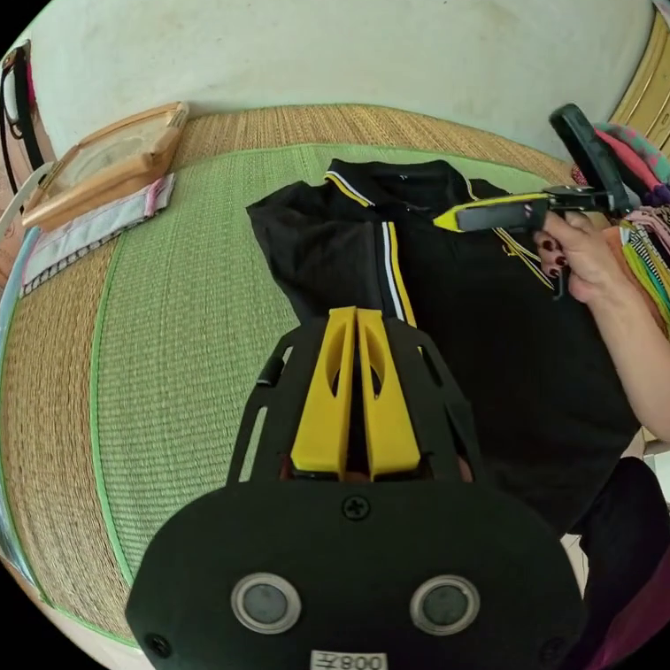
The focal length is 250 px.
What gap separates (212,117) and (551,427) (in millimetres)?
1352

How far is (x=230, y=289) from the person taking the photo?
39.4cm

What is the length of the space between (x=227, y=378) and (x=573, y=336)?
67.9cm

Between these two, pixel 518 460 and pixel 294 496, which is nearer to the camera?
pixel 294 496

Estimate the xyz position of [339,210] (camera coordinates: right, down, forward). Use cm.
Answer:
(0.6, -25.0, 46.2)

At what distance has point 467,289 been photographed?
0.420m

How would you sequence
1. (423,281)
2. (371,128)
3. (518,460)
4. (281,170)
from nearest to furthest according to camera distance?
1. (518,460)
2. (423,281)
3. (281,170)
4. (371,128)

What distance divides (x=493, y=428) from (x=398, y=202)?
1.524ft

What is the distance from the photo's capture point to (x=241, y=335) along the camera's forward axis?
0.365 m

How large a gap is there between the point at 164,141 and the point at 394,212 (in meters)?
0.609

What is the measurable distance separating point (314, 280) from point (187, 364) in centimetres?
23.5

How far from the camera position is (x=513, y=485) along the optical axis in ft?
0.857

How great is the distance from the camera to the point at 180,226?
1.444ft

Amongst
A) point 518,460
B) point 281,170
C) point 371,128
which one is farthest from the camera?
point 371,128

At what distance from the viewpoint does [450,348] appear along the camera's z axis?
0.366 m

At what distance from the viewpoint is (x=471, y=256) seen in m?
0.458

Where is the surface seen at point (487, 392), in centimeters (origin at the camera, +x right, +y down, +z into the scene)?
(23.4, 9.2, 33.6)

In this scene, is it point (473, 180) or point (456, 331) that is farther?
point (473, 180)

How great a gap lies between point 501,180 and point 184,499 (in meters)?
1.216

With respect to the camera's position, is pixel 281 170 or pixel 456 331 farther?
pixel 281 170

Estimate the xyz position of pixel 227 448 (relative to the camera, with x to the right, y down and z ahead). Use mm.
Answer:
(-143, 150, 298)

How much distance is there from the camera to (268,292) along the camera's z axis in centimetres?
40.0

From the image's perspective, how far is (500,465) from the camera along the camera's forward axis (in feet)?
0.911
